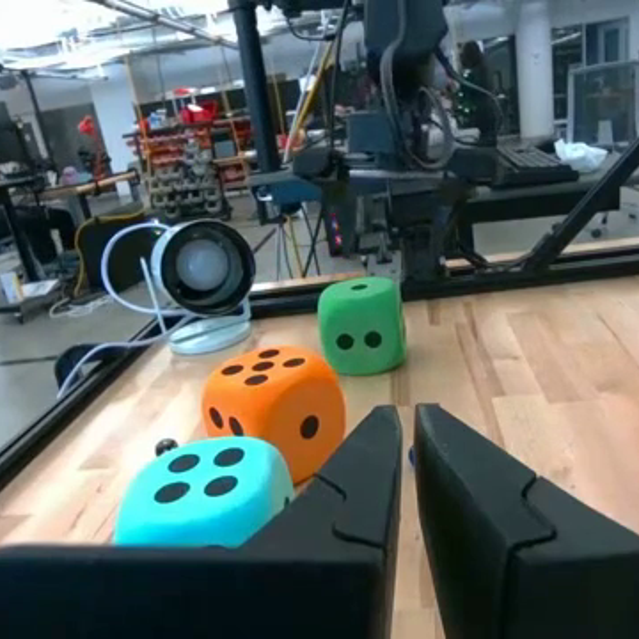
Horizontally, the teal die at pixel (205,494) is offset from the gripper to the left.
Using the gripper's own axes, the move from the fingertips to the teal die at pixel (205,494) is 3.3 inches left, 4.7 inches down and 5.5 inches forward.
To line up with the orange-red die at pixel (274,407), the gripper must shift left.
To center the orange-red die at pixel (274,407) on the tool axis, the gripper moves 2.6 inches left and 5.0 inches down.
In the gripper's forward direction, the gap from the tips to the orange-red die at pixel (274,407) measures 9.7 inches.
